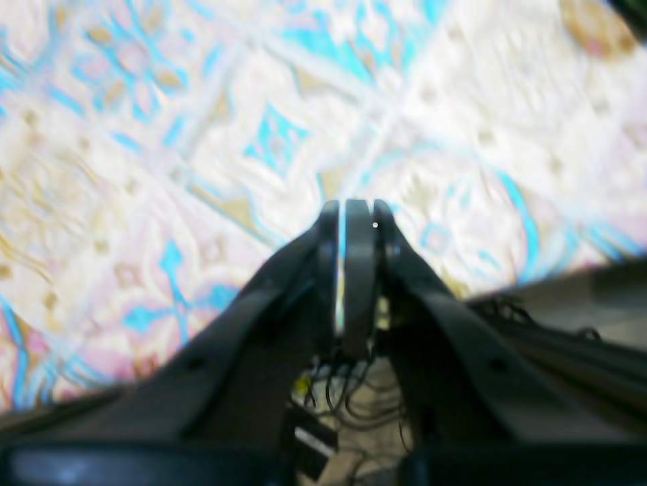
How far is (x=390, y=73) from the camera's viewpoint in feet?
0.577

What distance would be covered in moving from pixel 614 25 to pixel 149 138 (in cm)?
23.1

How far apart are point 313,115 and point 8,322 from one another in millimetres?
183

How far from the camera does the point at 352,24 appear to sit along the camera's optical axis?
0.182m

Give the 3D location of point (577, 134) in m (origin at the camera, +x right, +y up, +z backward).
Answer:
(0.115, 0.049, -0.156)

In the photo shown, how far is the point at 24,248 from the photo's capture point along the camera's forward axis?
198 millimetres

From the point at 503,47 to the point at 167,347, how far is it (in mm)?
213

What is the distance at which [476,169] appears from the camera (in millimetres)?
163

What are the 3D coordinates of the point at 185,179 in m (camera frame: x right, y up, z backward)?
(-0.067, 0.031, -0.187)

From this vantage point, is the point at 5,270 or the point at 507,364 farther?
the point at 5,270

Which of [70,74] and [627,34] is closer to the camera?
[627,34]

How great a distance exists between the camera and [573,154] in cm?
15.5

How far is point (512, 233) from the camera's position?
156 millimetres

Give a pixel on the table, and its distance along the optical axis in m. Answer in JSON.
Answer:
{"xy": [119, 134], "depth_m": 0.195}

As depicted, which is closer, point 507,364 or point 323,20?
point 507,364

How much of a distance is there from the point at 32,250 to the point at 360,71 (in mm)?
187

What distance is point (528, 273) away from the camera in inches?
6.03

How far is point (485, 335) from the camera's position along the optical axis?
0.066m
